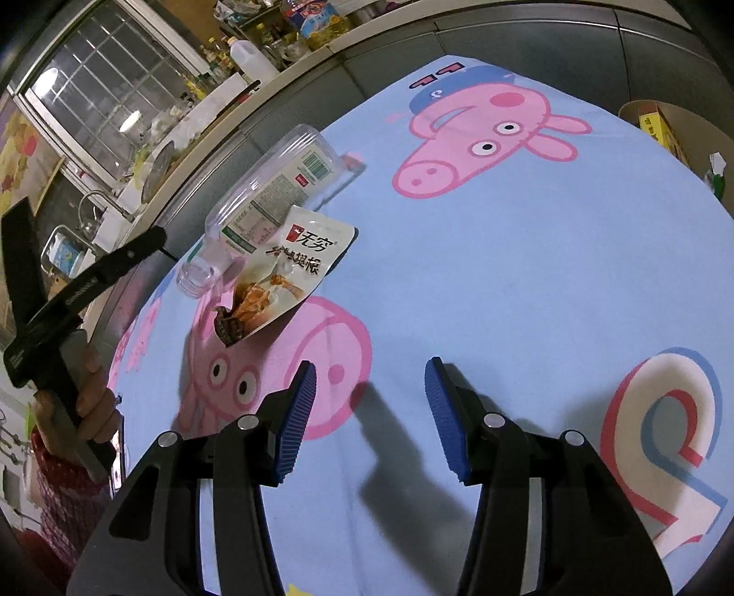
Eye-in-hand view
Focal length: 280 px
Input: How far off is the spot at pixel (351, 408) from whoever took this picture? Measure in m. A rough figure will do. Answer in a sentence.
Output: The spot at pixel (351, 408) sits 0.14 metres from the camera.
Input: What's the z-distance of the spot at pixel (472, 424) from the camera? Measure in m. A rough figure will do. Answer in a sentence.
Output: As far as I can tell, the spot at pixel (472, 424) is 0.08 metres from the camera.
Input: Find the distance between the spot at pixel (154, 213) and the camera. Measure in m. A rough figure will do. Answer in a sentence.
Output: From where the picture was taken, the spot at pixel (154, 213) is about 0.56 metres away.
